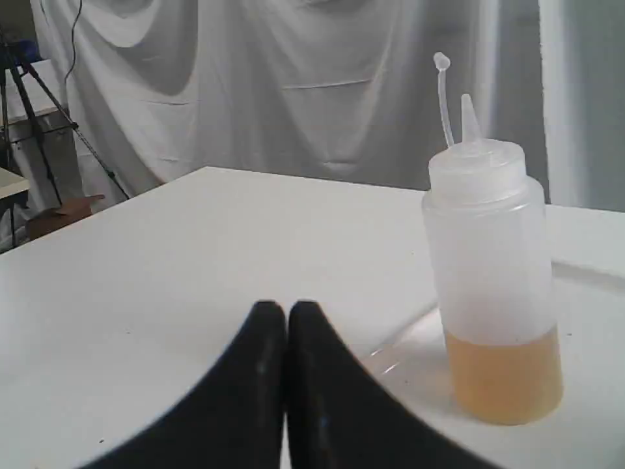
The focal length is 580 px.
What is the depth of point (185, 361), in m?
0.521
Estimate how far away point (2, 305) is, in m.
0.700
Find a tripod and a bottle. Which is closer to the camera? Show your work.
Tripod: pixel (38, 132), depth ≈ 274.3 cm
Bottle: pixel (491, 260), depth ≈ 34.3 cm
Depths: 34.3 < 274.3
Answer: bottle
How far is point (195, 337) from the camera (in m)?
0.555
